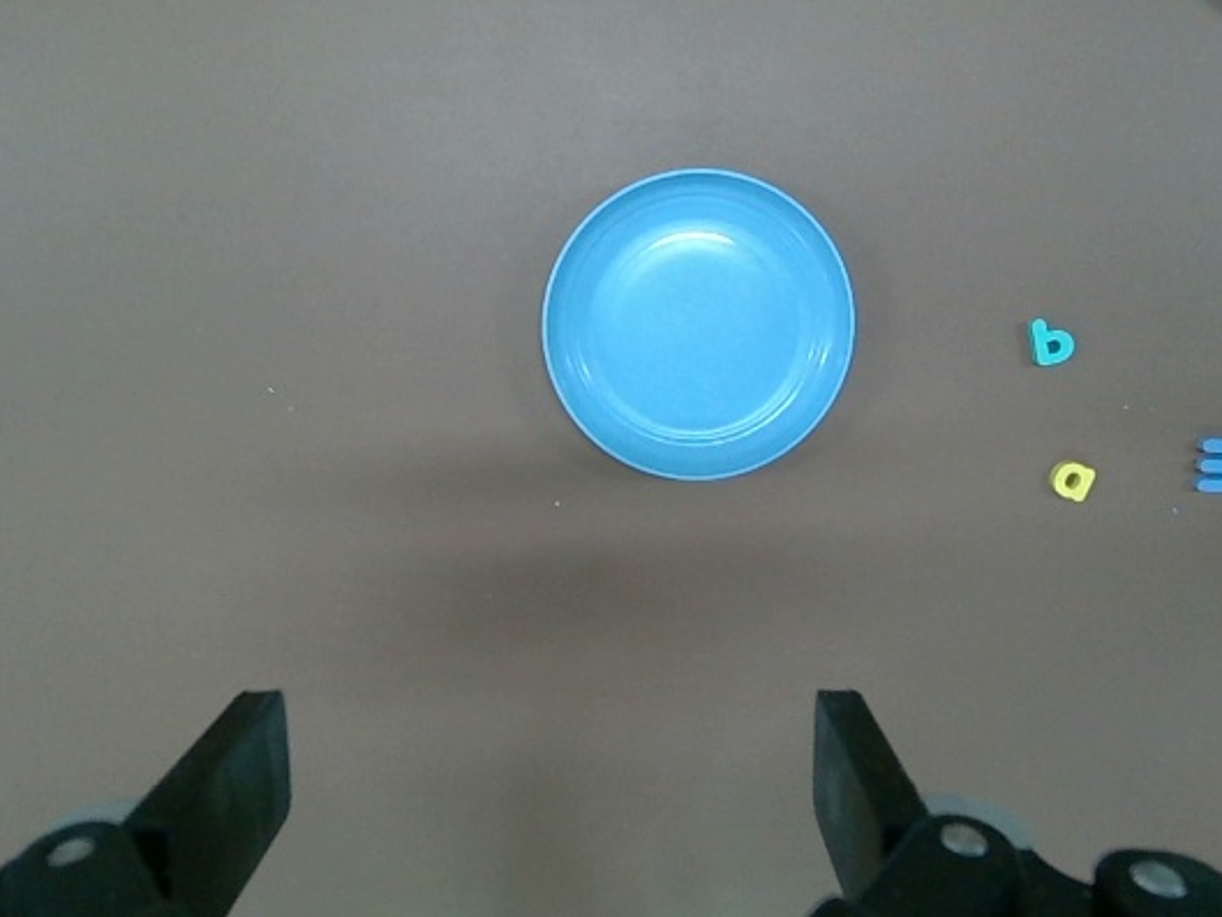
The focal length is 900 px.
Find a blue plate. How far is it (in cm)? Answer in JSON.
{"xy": [696, 324], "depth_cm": 58.2}
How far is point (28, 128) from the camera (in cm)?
56.8
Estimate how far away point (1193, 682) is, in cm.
62.6
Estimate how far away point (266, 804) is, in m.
0.142
